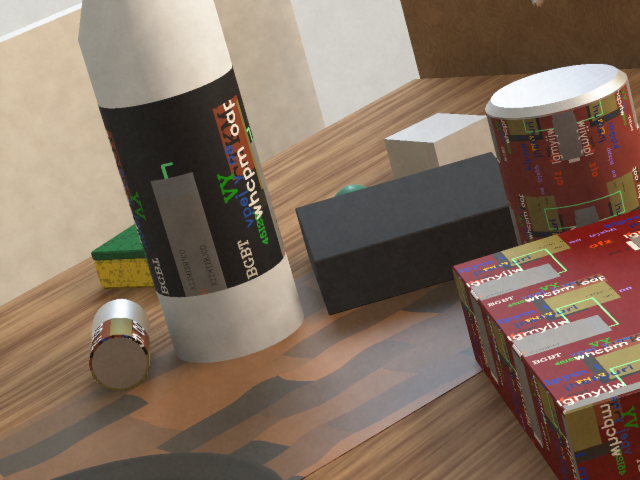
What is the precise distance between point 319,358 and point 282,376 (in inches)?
0.93

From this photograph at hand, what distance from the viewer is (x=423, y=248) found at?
3.355ft

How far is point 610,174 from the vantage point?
36.03 inches

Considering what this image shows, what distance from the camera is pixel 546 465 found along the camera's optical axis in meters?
0.785

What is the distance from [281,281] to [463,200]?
12.0cm

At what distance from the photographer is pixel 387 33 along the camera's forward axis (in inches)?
160.56

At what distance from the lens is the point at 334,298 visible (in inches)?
40.36

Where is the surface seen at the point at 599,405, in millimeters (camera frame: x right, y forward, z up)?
(108, 706, -64)

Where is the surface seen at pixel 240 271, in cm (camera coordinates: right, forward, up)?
(-4.3, 99.2, -1.7)

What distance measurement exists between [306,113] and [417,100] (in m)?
0.185

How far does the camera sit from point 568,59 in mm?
1419

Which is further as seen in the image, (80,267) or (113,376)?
(80,267)

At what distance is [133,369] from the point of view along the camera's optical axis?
99.8 cm

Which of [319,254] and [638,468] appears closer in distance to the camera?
[638,468]

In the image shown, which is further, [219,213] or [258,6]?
[258,6]

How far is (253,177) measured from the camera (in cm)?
99.4
